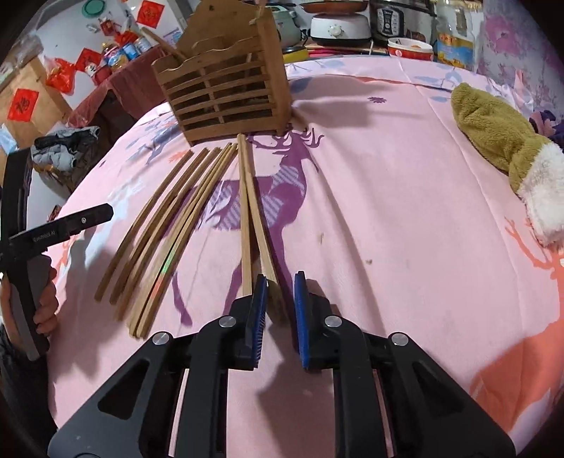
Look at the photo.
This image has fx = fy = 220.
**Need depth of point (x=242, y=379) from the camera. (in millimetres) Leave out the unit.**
96

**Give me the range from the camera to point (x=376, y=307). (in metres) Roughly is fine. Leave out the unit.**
0.10

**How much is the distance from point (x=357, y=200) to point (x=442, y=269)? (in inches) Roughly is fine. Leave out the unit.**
3

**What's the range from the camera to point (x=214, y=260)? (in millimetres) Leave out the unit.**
147

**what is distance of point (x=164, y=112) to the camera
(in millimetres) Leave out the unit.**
452

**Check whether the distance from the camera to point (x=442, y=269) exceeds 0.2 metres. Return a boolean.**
False

